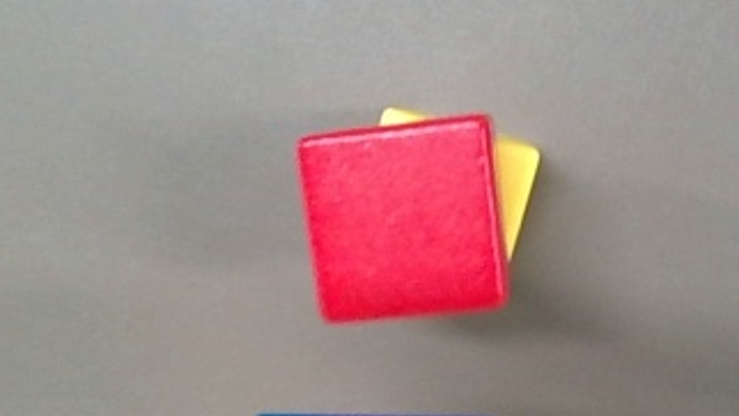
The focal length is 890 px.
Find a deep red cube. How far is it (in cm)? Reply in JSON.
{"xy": [402, 210], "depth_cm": 22.8}
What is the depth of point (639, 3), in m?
0.30
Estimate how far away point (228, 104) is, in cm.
32.5
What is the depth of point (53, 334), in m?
0.35
